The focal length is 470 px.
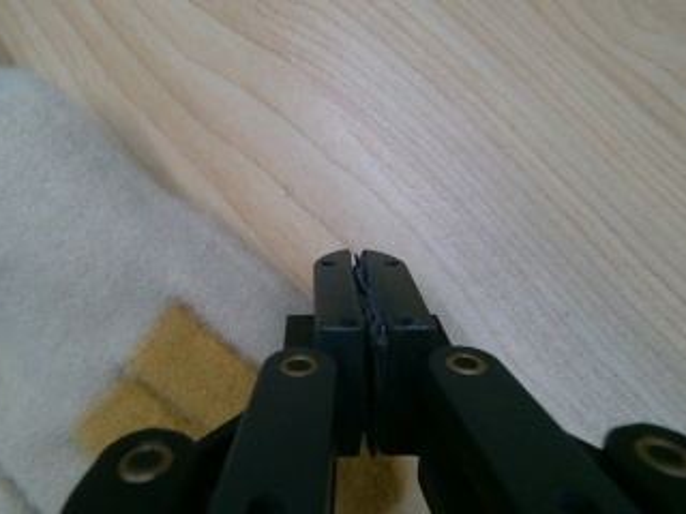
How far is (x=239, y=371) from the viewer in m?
0.085

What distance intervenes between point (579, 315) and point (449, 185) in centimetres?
4.6

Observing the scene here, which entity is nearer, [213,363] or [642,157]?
[213,363]

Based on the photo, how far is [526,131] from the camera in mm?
134

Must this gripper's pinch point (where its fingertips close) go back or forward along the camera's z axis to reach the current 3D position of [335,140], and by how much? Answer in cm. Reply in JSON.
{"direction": "forward", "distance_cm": 2.1}

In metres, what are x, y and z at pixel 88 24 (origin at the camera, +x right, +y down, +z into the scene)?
(-0.084, -0.077, 0.148)

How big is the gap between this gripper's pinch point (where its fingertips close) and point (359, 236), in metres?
0.016

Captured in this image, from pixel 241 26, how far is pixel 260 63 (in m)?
0.016

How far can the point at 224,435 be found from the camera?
0.206 feet

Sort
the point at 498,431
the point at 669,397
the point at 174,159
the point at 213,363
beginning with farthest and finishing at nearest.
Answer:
the point at 174,159
the point at 669,397
the point at 213,363
the point at 498,431

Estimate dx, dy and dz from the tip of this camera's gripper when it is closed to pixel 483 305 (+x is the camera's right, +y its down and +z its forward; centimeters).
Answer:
(3.2, 0.6, 0.5)

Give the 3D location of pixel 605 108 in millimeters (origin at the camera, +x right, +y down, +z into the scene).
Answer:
(75, -43, 137)

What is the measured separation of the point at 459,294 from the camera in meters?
0.119

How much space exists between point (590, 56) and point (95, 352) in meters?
0.157

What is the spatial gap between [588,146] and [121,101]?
13.7 cm

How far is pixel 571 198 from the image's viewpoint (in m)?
0.128

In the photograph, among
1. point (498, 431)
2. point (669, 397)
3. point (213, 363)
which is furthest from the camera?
point (669, 397)

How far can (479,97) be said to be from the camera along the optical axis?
138 mm

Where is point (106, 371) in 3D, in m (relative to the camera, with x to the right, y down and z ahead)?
(-0.047, 0.023, 0.089)

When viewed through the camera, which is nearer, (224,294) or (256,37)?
(224,294)

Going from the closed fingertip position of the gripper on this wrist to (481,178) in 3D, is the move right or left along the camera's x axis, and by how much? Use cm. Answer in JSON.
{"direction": "right", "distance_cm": 3.5}

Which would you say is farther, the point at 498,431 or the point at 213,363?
the point at 213,363

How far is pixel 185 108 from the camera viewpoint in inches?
5.41

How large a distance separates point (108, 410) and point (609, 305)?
11.5 cm

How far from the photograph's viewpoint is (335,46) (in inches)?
5.69

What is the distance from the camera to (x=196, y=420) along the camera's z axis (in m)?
0.081
